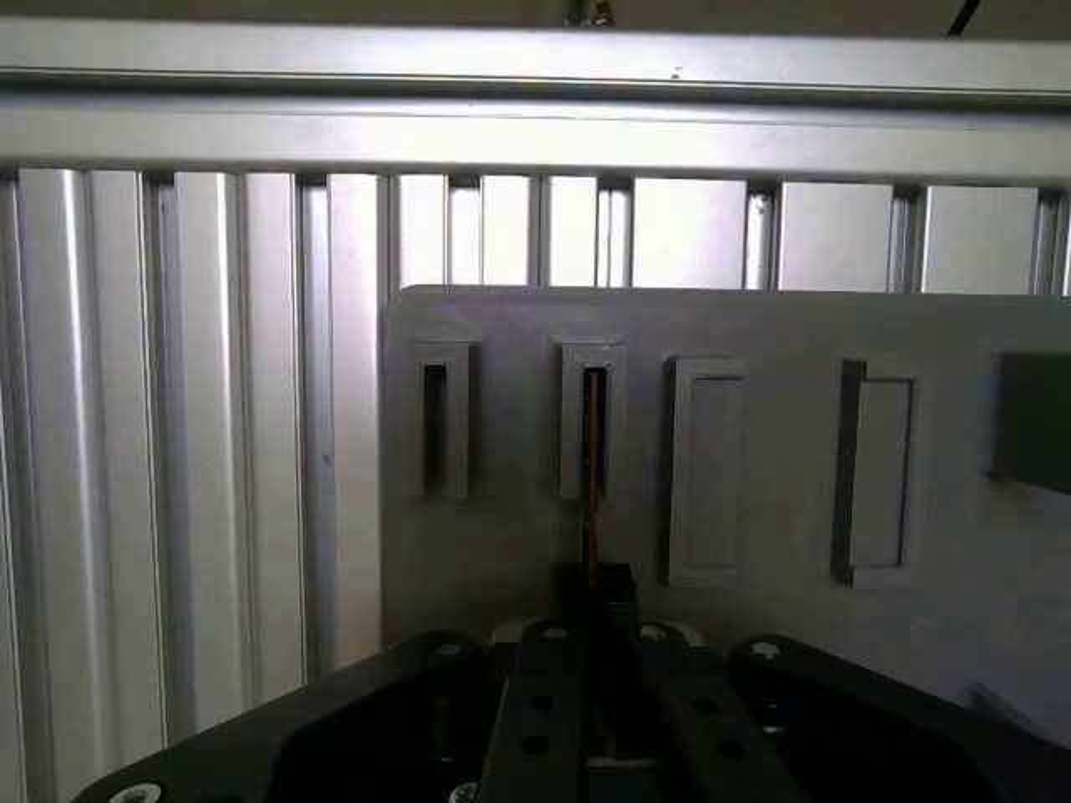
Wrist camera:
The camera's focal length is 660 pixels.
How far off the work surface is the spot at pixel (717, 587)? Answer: 0.016 m.
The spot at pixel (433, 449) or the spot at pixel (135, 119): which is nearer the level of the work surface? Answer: The spot at pixel (135, 119).
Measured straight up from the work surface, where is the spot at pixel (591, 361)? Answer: 0.025 m.
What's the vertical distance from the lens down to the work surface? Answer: 0.177 m.
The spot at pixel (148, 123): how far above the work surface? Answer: 0.000 m.
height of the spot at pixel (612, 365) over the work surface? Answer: 0.025 m.
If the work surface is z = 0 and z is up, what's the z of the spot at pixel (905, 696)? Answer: 0.086 m.
